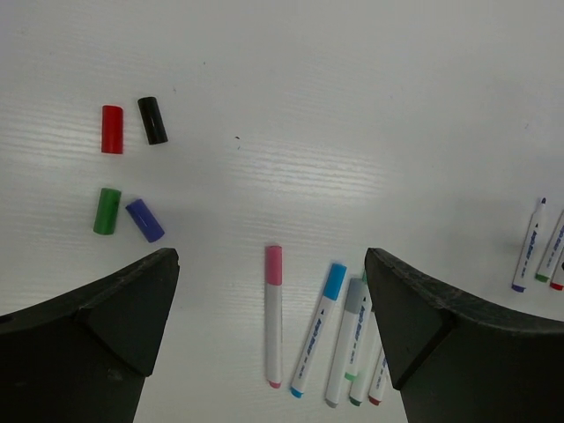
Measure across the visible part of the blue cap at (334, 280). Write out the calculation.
Real size ≈ 3.1 cm
Edge pixels: (329, 297), (340, 264)
Size in the image = √((340 - 329)² + (297 - 264)²) = 35 px
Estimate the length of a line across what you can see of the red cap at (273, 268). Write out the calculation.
Real size ≈ 3.2 cm
Edge pixels: (273, 245), (273, 285)
Size in the image = 285 - 245 = 40 px
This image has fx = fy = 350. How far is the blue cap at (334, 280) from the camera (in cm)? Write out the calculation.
Depth = focal length · real size / size in the image = 350 · 3.1 / 35 = 31.0 cm
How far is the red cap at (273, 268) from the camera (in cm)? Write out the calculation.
Depth = focal length · real size / size in the image = 350 · 3.2 / 40 = 28.0 cm
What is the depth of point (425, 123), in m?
0.319
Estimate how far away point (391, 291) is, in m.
0.115
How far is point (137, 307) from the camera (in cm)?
10.9
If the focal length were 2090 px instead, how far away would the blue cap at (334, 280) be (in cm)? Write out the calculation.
Depth = focal length · real size / size in the image = 2090 · 3.1 / 35 = 185.1 cm
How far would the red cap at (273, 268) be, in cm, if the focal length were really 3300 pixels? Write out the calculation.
Depth = focal length · real size / size in the image = 3300 · 3.2 / 40 = 264.0 cm
